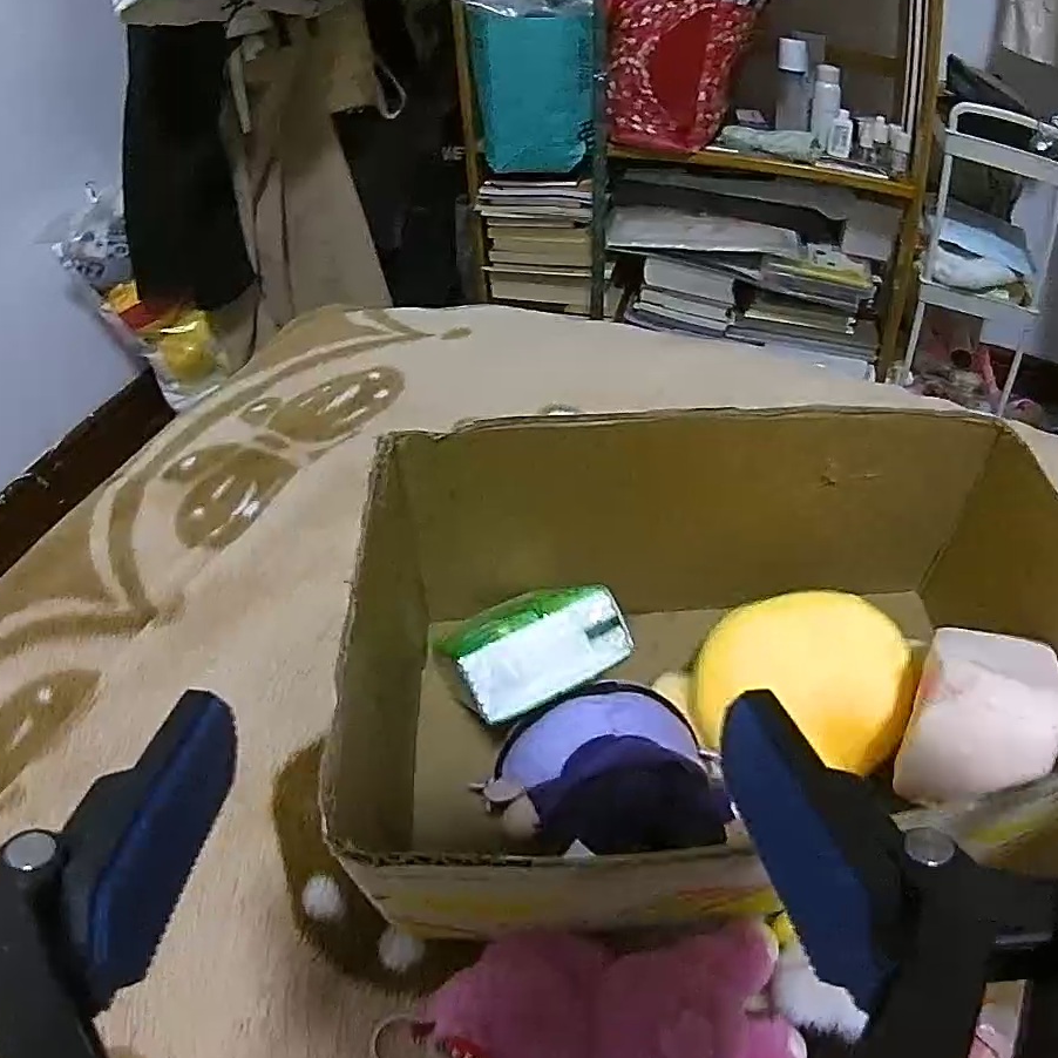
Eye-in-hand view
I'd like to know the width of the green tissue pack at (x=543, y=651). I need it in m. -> 0.035 m
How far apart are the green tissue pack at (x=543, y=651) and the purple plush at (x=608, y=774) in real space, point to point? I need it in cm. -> 5.0 cm
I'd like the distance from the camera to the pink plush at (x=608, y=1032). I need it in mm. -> 165 mm
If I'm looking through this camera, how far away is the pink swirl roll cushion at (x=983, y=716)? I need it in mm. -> 173 mm
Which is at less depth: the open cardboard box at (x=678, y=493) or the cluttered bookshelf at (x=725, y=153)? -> the open cardboard box
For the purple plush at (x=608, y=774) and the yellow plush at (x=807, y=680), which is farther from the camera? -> the yellow plush
